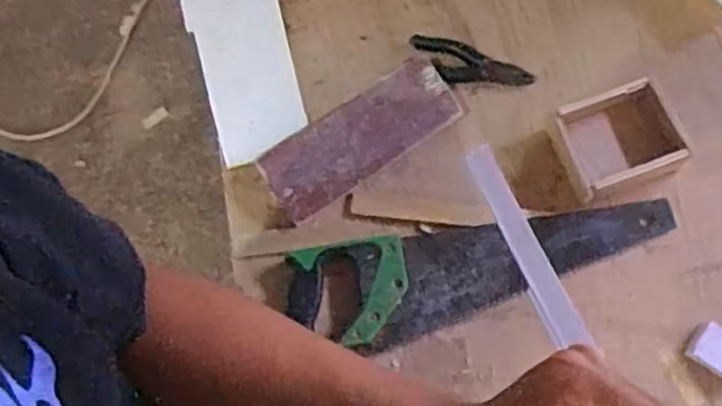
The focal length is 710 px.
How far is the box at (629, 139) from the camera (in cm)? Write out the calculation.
Edges: (564, 163), (674, 119)
True size ≈ 13.2 cm
Size in the image = √((674 − 564)² + (163 − 119)²) = 118 px
Distance = focal length × true size / size in the image = 710 × 13.2 / 118 = 79.4 cm
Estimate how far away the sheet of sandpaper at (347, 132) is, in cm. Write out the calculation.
Edges: (269, 198), (449, 84)
True size ≈ 23.8 cm
Size in the image = √((449 − 269)² + (198 − 84)²) = 213 px
Distance = focal length × true size / size in the image = 710 × 23.8 / 213 = 79.3 cm
